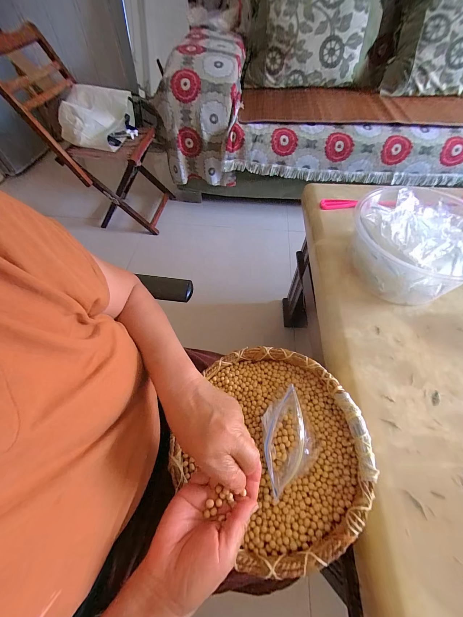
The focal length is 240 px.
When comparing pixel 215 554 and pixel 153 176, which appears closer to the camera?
pixel 215 554

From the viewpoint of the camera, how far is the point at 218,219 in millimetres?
1368

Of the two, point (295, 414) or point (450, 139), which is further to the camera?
point (450, 139)

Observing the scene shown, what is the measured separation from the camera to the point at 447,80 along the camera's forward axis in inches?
40.88

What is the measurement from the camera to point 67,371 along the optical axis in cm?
21.1

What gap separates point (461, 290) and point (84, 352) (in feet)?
2.025

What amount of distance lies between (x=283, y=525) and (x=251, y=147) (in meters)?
1.236

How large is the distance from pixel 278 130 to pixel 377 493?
1234 millimetres

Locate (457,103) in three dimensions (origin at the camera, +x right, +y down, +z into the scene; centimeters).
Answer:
(104.0, -94.5, 108.5)

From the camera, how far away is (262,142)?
40.78 inches

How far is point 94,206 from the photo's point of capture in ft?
3.652

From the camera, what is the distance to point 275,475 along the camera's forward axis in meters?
0.295

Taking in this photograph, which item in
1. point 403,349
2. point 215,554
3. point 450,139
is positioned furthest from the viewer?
point 450,139

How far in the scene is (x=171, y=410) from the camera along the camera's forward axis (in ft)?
0.832

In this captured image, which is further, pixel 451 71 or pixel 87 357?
pixel 451 71

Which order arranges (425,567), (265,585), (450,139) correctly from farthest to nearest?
(450,139), (265,585), (425,567)

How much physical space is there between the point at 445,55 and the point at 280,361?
1543mm

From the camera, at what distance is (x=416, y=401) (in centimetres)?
33.8

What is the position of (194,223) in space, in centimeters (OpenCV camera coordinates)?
(-21.6, -49.3, 136.5)

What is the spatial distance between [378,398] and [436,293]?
0.216 metres

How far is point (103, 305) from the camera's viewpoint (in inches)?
10.69

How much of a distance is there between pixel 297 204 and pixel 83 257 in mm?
1276

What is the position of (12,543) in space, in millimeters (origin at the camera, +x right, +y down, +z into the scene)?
(-154, 165, 165)
